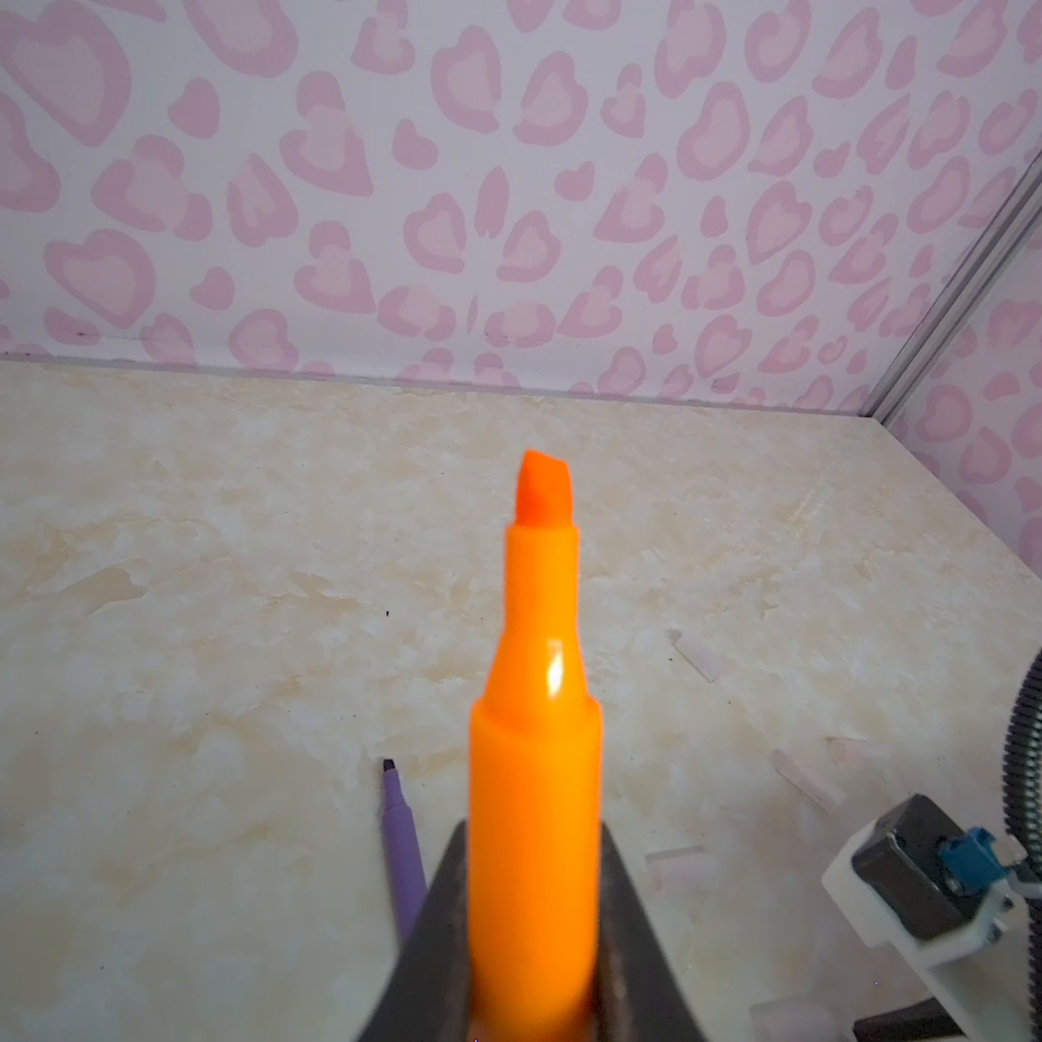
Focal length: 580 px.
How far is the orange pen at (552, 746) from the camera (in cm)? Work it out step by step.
True size ≈ 1.4 cm
Edges: (470, 745), (600, 748)
Size in pixels = √((600 − 470)² + (748 − 745)²) = 130 px
Depth = focal length × true size / size in pixels = 580 × 1.4 / 130 = 6.2 cm
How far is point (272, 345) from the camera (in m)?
0.542
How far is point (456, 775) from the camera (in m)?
0.320
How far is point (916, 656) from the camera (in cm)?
48.3
